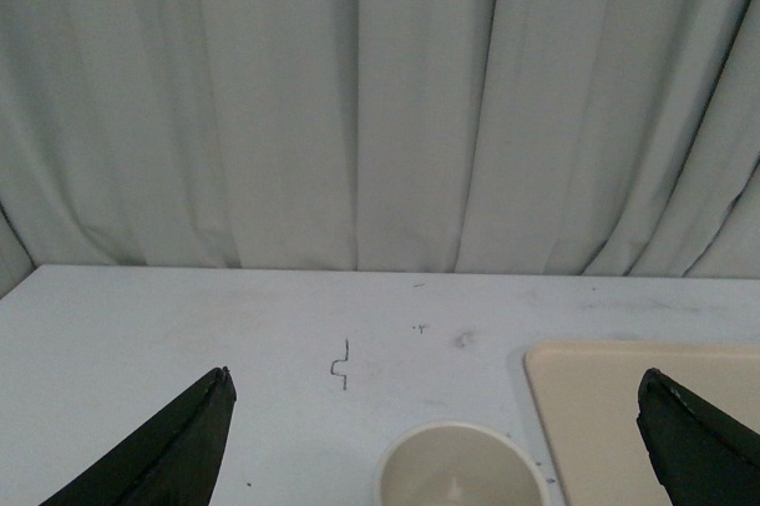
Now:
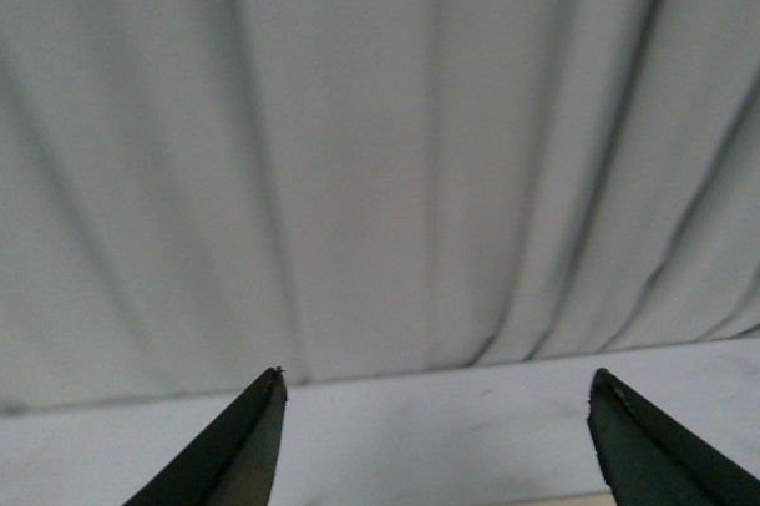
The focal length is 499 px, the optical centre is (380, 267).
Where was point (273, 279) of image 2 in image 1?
[464, 159]
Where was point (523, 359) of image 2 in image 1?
[623, 273]
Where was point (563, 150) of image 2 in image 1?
[682, 77]
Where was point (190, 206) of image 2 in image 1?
[431, 91]
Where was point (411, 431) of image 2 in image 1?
[538, 304]
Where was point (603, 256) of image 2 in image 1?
[700, 172]
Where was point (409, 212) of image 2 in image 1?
[570, 113]
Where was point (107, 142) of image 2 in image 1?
[399, 39]
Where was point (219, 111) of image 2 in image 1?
[472, 25]
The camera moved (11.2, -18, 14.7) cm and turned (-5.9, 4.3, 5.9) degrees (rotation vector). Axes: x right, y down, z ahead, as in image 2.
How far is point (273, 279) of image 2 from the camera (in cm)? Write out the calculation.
Same point in image 1: (464, 159)
Lens distortion: small
Without the rotation = (464, 159) rotated by (5.9, -4.3, -5.9) degrees = (413, 99)
Parallax in y = 99 − 279 = -180 px
Pixels from centre = 99 − 267 = -168 px
Depth = (focal length × move down − pixels from centre × move ahead) ÷ parallax = (499 × (-18) − (-168) × 14.7) ÷ (-180) = (-8982 − (-2469.6)) ÷ (-180) = -6512.4 ÷ (-180) = 36.2 cm
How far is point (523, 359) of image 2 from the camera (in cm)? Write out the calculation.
Same point in image 1: (623, 273)
Lens distortion: small
Without the rotation = (623, 273) rotated by (5.9, -4.3, -5.9) degrees = (576, 200)
Parallax in y = 200 − 359 = -159 px
Pixels from centre = 200 − 267 = -67 px
Depth = (focal length × move down − pixels from centre × move ahead) ÷ parallax = (499 × (-18) − (-67) × 14.7) ÷ (-159) = (-8982 − (-984.9)) ÷ (-159) = -7997.1 ÷ (-159) = 50.3 cm
